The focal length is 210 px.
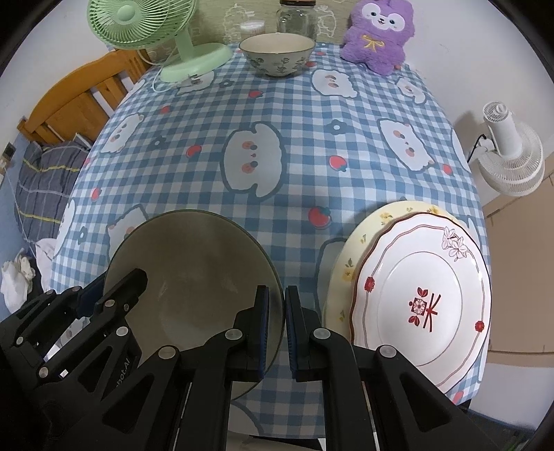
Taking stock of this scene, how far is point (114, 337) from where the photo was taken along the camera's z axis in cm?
7.3

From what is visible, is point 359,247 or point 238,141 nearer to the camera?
point 359,247

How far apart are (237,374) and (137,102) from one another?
49.9 cm

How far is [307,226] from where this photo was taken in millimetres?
219

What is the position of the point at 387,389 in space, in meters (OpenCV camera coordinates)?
(0.036, 0.048, 0.048)

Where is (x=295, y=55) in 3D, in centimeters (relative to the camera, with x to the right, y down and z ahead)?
(3.0, -27.6, 23.3)

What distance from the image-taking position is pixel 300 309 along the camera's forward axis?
9.4 cm

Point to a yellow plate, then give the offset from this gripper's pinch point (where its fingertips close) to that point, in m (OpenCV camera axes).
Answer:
(350, 256), offset (0.060, -0.021, 0.037)

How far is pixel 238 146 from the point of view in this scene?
25.4cm

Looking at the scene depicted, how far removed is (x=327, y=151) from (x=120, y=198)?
0.955ft

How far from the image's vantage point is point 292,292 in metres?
0.109

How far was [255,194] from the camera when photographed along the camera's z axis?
0.761 feet

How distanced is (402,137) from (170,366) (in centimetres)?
36.4

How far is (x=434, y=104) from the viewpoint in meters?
0.274

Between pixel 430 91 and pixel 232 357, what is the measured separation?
0.593 m

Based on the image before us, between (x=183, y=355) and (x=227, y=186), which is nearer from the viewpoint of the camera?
(x=183, y=355)

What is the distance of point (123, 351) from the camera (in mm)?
68
